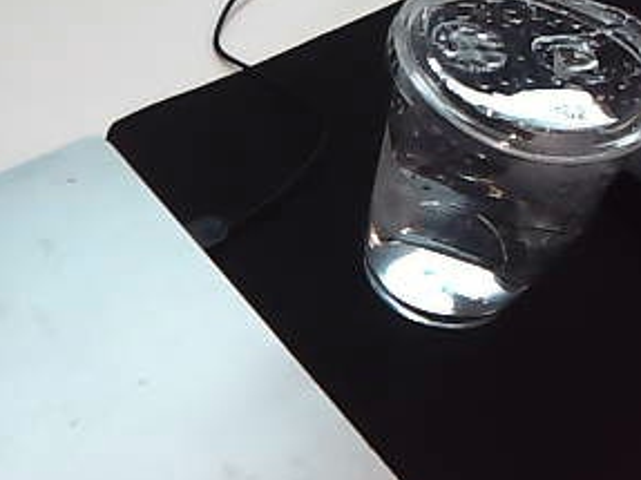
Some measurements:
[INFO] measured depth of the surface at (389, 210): 39.2 cm
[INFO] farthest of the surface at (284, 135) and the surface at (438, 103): the surface at (284, 135)
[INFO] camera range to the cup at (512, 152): 33.1 cm
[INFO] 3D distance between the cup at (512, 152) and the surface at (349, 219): 13.2 cm
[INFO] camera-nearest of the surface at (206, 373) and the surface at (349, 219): the surface at (206, 373)
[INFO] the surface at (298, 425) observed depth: 36.7 cm
